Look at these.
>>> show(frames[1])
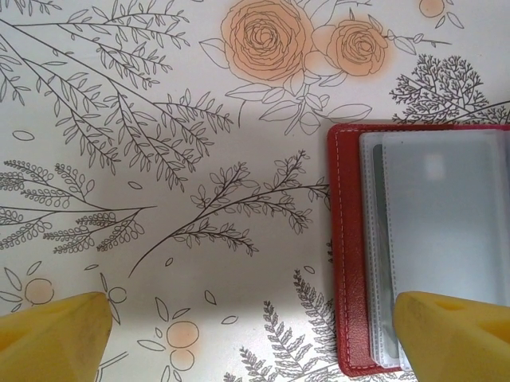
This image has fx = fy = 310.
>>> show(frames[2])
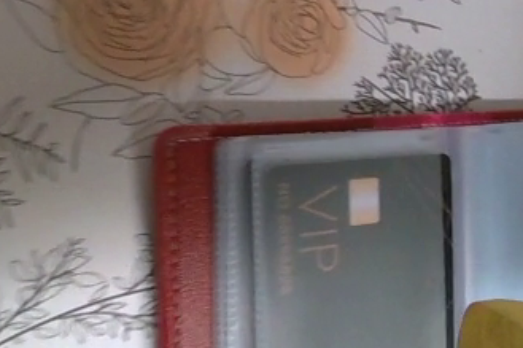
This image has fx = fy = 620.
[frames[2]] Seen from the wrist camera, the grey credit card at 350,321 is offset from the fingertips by 0.038 metres to the right.
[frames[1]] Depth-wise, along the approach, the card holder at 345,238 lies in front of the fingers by 0.038 metres.
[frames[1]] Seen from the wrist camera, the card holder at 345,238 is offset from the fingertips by 0.035 metres to the right.
